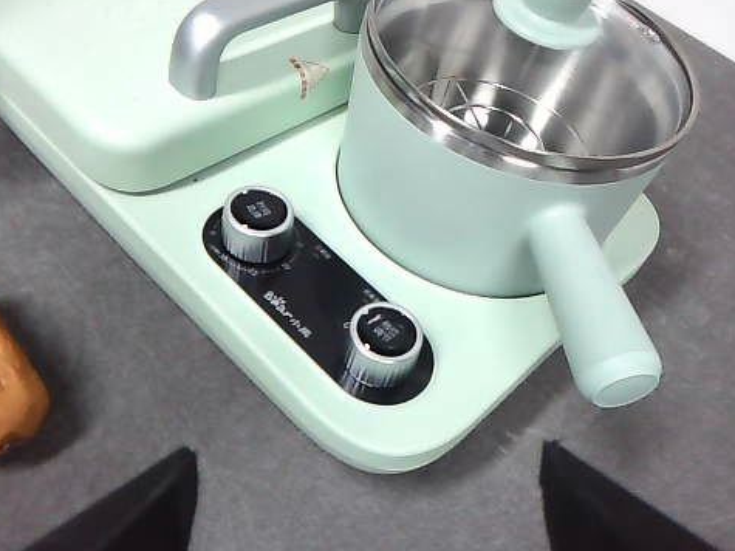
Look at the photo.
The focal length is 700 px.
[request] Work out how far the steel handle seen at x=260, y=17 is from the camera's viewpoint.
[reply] 34.3cm
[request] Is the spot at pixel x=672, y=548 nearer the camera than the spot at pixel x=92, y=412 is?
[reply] Yep
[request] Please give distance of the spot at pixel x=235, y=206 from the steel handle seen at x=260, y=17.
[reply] 9.5cm
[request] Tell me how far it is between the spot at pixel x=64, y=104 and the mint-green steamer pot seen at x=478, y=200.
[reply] 19.8cm
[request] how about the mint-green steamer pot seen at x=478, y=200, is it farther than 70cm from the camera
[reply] Nope
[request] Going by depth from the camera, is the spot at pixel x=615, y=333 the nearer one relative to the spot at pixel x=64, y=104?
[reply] Yep
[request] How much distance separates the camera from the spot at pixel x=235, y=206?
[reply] 32.5cm
